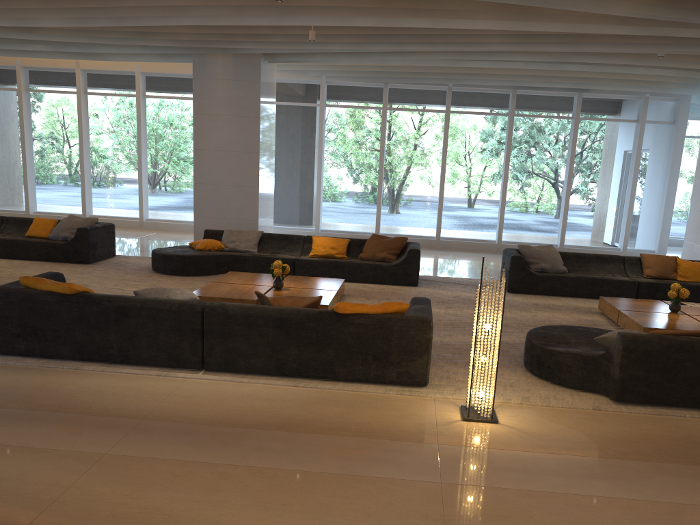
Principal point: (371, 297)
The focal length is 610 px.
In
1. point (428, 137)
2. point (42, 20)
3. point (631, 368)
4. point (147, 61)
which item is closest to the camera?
point (631, 368)

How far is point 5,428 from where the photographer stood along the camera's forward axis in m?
3.87

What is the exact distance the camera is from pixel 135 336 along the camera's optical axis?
501 cm

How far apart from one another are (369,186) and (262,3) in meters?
6.38

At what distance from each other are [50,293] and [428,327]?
3142mm

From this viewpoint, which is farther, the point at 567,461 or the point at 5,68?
the point at 5,68

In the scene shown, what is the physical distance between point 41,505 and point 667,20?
803 cm

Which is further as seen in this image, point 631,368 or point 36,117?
point 36,117

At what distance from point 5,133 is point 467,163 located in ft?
35.2

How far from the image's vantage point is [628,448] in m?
4.10

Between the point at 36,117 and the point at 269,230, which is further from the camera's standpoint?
the point at 36,117

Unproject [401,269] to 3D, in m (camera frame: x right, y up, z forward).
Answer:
(0.46, 0.42, 9.06)

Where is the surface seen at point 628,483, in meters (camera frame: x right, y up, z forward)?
(1.54, -1.11, 3.62)

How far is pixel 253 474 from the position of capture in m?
3.49

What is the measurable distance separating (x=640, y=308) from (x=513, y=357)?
252 cm

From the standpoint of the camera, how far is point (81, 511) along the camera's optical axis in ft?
9.94

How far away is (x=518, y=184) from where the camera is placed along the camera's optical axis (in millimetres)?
13533

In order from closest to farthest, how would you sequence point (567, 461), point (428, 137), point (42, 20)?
point (567, 461) → point (42, 20) → point (428, 137)

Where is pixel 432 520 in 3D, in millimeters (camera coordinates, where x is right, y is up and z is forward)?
(316, -1150, 3126)

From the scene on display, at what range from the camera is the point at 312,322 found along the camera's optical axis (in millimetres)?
4879

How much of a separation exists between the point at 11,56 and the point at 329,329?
11.3m

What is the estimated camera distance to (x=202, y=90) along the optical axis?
11.0 meters

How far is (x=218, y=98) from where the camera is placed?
11015mm
